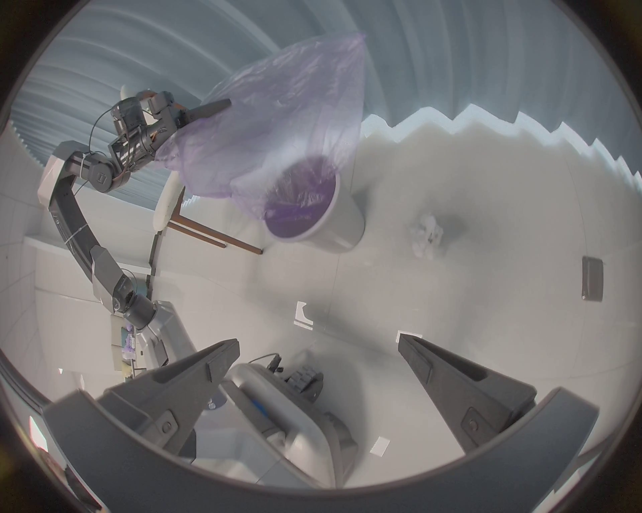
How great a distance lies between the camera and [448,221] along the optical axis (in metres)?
0.405

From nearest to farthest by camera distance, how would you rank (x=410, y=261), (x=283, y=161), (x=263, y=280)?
(x=283, y=161)
(x=410, y=261)
(x=263, y=280)

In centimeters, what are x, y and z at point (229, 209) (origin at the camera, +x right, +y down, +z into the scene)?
(-61.9, -33.0, 106.8)

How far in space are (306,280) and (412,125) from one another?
0.701 metres

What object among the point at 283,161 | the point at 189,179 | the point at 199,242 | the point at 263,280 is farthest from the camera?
the point at 199,242

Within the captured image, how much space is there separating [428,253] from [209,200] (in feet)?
5.410

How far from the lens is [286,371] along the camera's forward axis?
58.2cm

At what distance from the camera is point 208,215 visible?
4.206 ft

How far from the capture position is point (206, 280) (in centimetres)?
106.0

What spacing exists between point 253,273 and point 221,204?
752 mm

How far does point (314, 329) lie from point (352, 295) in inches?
7.01

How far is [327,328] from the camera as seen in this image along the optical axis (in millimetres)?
535

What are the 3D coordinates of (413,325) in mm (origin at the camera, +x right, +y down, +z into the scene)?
(240, 175, 405)

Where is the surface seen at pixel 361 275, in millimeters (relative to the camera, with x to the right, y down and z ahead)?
(123, 52, 513)

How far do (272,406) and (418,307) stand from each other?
42.8 cm

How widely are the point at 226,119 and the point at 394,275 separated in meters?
0.509

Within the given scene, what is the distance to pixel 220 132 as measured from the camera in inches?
8.44

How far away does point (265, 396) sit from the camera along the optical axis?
0.324 meters

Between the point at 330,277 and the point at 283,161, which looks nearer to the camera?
the point at 283,161

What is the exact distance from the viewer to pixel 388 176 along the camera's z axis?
52.4cm

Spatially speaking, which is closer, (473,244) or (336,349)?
(473,244)

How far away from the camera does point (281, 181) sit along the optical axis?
366 mm
